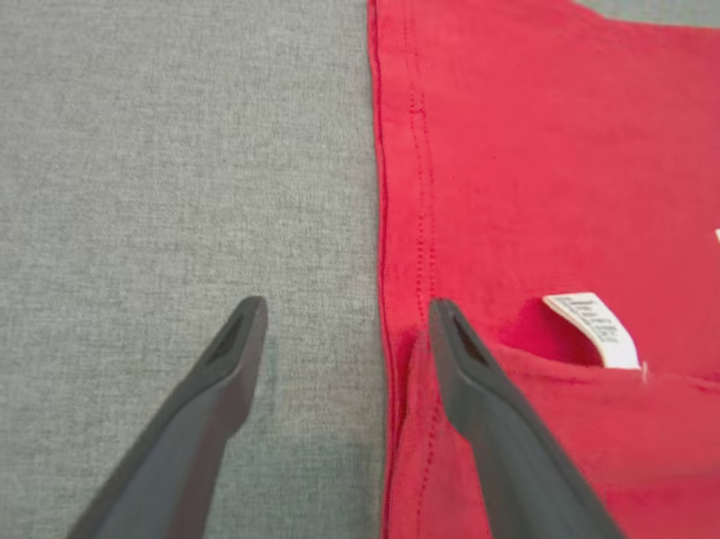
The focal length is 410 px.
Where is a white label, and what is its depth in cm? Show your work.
Pixel: (591, 330)
Edge pixels: (566, 294), (636, 368)
Apparent size = √((636 - 566)² + (368 - 294)²) = 102 px
Actual size ≈ 3.3 cm
Depth = focal length · actual size / apparent size = 410 · 3.3 / 102 = 13.3 cm
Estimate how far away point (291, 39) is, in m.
0.171
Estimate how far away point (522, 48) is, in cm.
18.4
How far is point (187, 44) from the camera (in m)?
0.165
